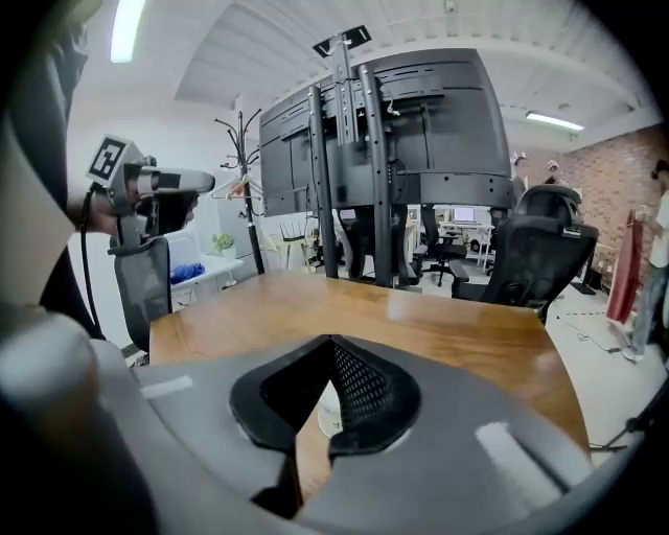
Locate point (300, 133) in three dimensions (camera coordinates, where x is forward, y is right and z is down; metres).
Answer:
(0.527, -0.140, -0.535)

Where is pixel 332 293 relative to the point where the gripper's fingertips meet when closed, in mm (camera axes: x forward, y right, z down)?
(368, 1, 35)

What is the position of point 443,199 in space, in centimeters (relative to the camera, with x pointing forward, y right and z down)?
(40.4, 33.1, -19.8)

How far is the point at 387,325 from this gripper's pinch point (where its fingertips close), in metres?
0.249

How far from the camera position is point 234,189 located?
0.711 metres

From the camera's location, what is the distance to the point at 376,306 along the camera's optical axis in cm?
38.3

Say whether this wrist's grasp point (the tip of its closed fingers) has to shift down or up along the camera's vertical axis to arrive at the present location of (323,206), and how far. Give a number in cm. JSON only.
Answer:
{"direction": "up", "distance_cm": 24.9}

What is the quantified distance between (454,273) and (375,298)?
2.024ft

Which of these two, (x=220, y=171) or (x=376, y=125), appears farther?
(x=220, y=171)

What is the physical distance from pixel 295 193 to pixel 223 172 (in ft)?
3.334

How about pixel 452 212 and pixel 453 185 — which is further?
pixel 452 212

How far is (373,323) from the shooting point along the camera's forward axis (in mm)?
323

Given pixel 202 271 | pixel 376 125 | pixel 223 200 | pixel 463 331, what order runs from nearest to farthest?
pixel 463 331 < pixel 376 125 < pixel 202 271 < pixel 223 200

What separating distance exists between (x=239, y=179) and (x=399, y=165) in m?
0.864

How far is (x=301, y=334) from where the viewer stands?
30.9cm

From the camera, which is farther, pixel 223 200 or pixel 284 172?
pixel 223 200

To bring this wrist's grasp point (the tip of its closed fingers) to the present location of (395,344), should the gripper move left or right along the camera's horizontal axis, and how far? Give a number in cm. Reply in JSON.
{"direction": "right", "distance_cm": 11.8}

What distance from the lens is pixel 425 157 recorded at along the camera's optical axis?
408 millimetres

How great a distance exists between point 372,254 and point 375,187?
2.152ft

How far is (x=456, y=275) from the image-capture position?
71.0 cm

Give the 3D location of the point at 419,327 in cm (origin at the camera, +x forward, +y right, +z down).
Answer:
(28.8, 17.4, 13.0)

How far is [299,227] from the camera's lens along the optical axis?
2.119 meters

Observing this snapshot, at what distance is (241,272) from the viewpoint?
1.371 metres

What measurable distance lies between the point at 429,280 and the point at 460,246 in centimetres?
62.9

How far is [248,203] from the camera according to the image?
84.4 cm

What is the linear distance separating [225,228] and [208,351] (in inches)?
49.50

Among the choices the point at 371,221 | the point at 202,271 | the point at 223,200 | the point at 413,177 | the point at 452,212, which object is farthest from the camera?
the point at 452,212
